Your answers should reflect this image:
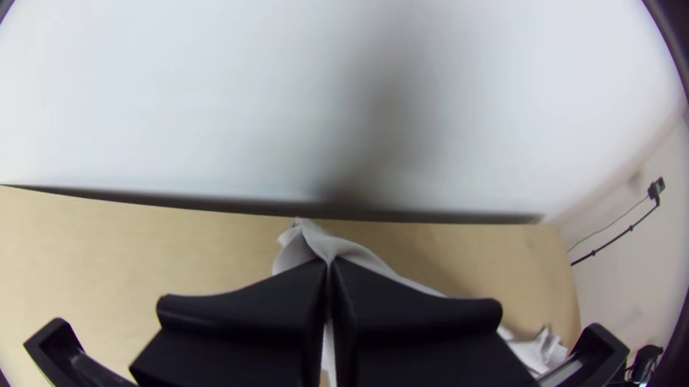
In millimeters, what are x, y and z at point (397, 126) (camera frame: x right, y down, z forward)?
(54, -55, 185)

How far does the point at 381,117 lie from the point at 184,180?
0.571 ft

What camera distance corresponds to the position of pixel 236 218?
211 mm

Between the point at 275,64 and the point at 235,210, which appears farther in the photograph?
the point at 235,210

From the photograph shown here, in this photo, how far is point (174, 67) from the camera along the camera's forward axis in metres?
0.11

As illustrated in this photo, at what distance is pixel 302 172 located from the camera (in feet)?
0.71

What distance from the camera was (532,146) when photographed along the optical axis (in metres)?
0.23

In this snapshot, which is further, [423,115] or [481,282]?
[481,282]

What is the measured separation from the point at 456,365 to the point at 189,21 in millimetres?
159

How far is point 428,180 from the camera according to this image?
266 millimetres

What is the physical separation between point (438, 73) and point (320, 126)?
0.09 meters

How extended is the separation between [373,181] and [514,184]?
0.27m

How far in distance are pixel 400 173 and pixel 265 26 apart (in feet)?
0.62

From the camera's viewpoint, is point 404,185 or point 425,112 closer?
point 425,112

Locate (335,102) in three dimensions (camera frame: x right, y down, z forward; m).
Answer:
(0.004, -0.062, 0.156)

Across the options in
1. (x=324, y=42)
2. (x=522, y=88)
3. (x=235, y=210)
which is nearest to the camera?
(x=324, y=42)

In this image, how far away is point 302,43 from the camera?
115mm

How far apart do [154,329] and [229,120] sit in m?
0.17

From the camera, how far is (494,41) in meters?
0.12

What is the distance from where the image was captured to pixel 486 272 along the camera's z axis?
0.958 feet

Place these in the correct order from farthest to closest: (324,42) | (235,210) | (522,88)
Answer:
(235,210) > (522,88) > (324,42)

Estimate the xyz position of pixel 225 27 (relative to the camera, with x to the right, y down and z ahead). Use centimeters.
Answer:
(-5.3, -8.6, 9.6)

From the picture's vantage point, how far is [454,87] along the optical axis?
6.02 inches
